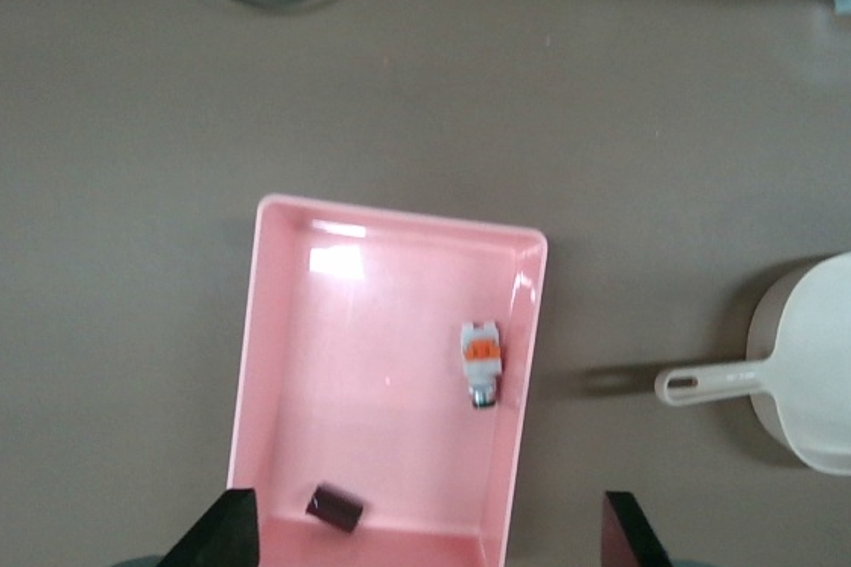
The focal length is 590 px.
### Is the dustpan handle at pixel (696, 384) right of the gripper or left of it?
right

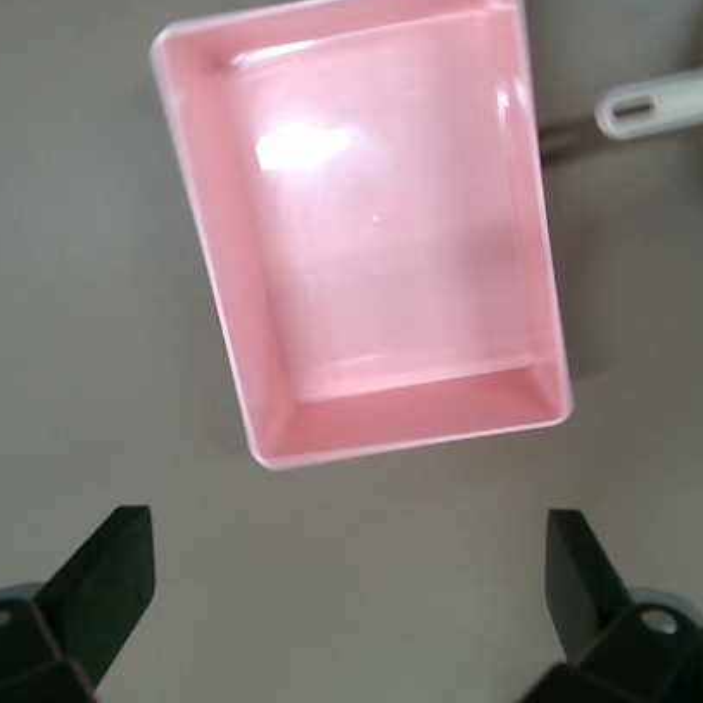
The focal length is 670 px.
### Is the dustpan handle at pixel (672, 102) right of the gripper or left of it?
right

